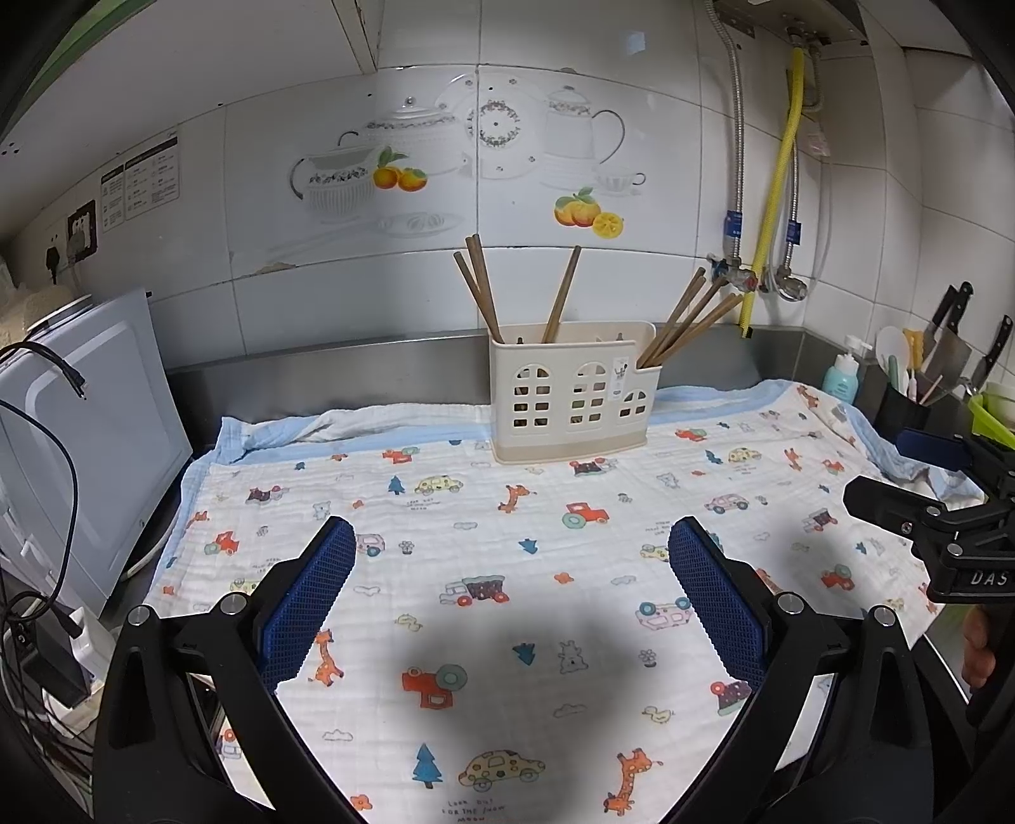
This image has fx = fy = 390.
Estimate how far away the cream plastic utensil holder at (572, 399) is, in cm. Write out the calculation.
Real size ≈ 15.7 cm
Edge pixels: (573, 321), (578, 458)
Size in pixels = √((578 − 573)² + (458 − 321)²) = 137 px
Depth = focal length × real size ÷ size in pixels = 390 × 15.7 ÷ 137 = 44.7 cm
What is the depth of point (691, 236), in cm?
50.3
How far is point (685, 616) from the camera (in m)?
0.258
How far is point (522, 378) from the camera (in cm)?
38.9
